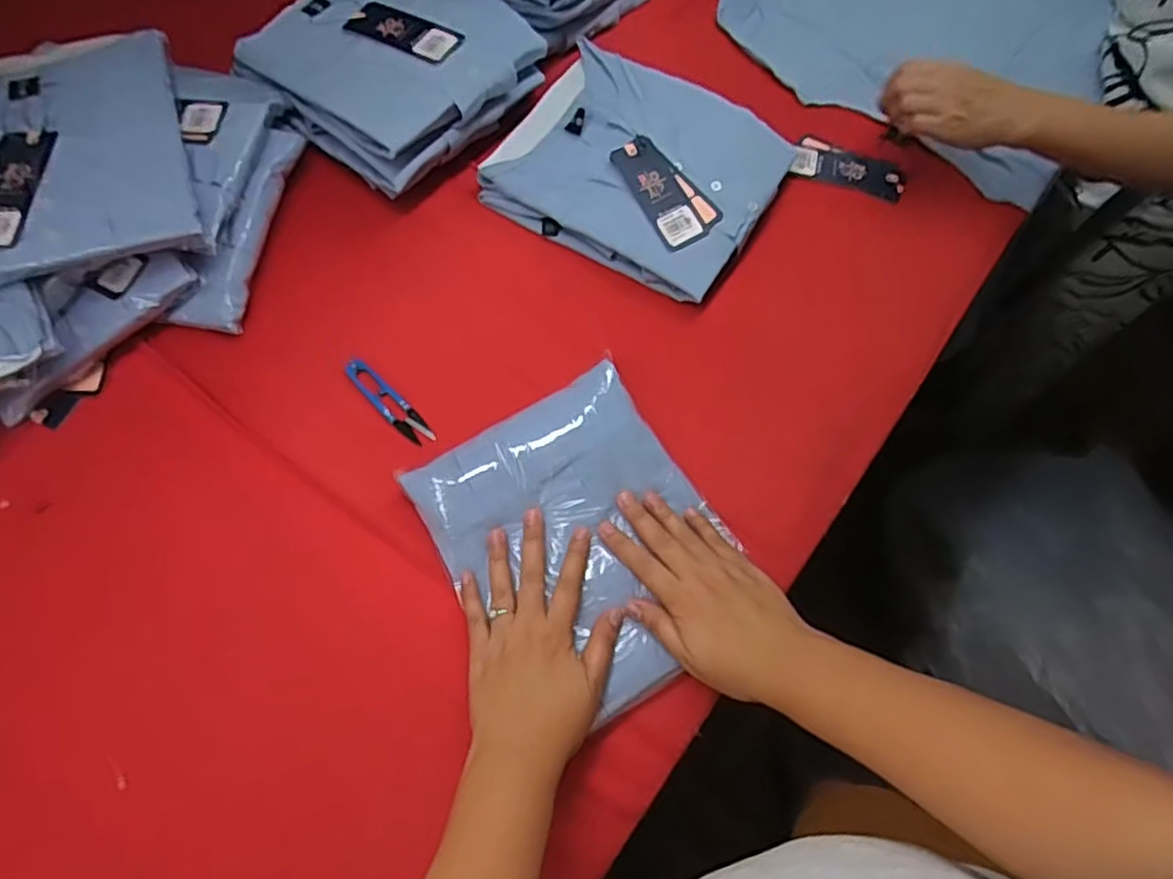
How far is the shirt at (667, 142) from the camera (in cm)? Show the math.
Edges: (523, 119), (754, 228)
True size ≈ 25.4 cm
Apparent size = √((754 - 523)² + (228 - 119)²) = 255 px
Focal length ≈ 700 px
Distance from the camera = focal length × true size / apparent size = 700 × 25.4 / 255 = 69.7 cm
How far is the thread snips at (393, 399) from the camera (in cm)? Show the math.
Edges: (350, 360), (433, 442)
True size ≈ 10.4 cm
Apparent size = √((433 - 350)² + (442 - 360)²) = 117 px
Distance from the camera = focal length × true size / apparent size = 700 × 10.4 / 117 = 62.2 cm
